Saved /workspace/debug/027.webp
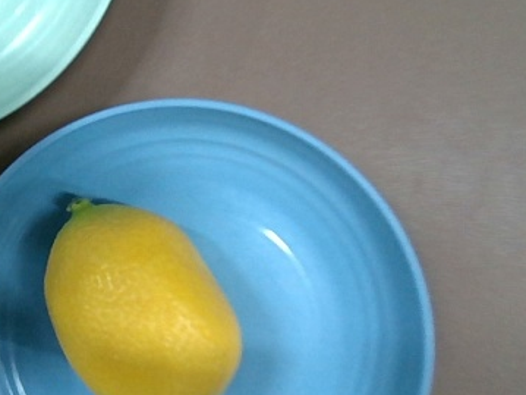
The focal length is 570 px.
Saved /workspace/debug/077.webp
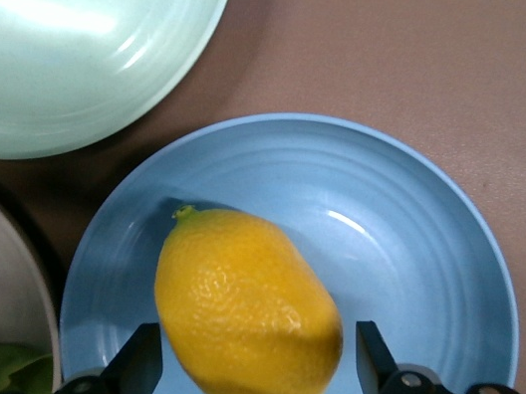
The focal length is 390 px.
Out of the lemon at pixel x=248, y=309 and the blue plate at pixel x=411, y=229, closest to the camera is the lemon.
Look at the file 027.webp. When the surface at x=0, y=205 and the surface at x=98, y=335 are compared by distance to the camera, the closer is the surface at x=98, y=335.
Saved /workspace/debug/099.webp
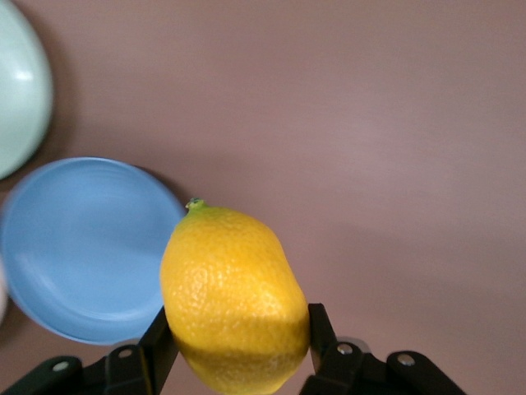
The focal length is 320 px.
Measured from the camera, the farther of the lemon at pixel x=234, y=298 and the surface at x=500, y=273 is the surface at x=500, y=273.
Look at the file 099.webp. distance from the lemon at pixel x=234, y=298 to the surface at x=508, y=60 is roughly 367 mm
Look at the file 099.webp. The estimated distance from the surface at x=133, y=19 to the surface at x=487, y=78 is 357 mm.
